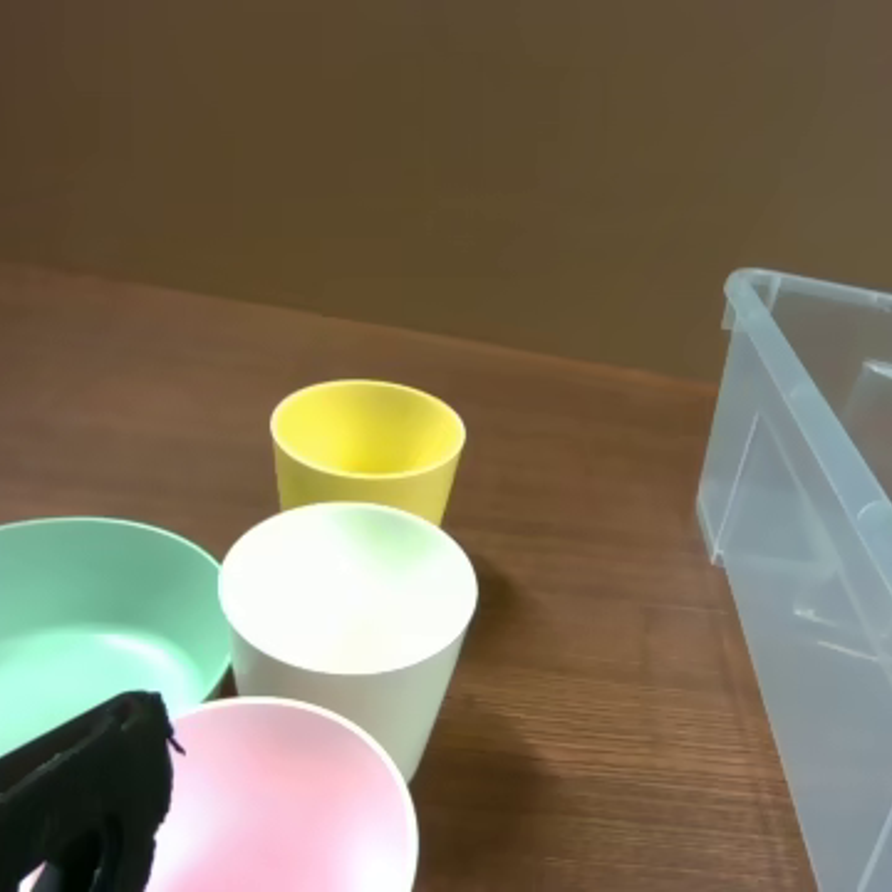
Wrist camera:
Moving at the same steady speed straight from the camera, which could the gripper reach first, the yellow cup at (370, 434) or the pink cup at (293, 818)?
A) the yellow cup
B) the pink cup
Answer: B
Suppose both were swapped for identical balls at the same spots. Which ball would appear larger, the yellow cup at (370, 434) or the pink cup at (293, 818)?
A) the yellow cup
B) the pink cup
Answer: B
